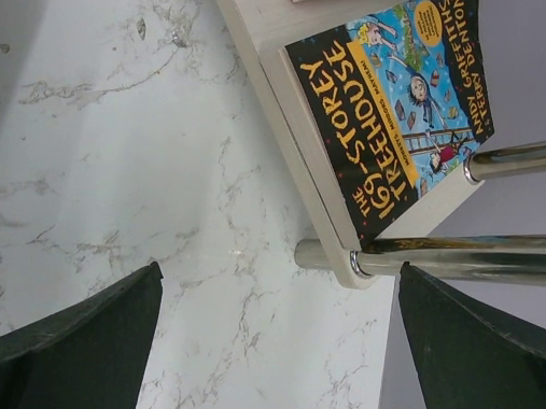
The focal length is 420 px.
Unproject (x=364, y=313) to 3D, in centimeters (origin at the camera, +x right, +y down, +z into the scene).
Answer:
(8.2, 9.8, 37.3)

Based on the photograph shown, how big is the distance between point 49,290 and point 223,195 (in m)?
0.125

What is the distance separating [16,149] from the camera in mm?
234

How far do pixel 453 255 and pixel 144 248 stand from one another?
18.4cm

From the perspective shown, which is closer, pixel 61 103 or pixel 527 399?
pixel 527 399

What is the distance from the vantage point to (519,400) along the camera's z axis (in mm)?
70

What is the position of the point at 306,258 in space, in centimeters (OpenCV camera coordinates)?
(2.6, 4.3, 32.8)

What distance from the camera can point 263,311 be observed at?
31.4cm

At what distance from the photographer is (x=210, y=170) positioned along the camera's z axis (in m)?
0.299

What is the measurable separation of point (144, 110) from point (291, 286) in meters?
0.168

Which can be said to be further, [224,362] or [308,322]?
[308,322]

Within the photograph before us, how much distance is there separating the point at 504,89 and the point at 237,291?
1.229ft

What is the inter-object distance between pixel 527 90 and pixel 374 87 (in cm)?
26.9

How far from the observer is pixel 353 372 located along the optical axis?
0.360 meters

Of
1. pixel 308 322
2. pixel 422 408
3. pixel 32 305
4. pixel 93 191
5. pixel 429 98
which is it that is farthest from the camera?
pixel 422 408

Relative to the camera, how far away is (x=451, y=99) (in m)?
0.321

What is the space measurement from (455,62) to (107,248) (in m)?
0.285

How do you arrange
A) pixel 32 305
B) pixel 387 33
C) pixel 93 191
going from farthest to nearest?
1. pixel 387 33
2. pixel 93 191
3. pixel 32 305

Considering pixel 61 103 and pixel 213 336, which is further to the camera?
pixel 213 336

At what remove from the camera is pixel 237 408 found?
0.971 feet

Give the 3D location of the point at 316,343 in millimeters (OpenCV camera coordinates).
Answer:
(35, 114, 340)

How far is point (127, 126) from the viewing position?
0.882 feet

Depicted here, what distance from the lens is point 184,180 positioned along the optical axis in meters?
0.288
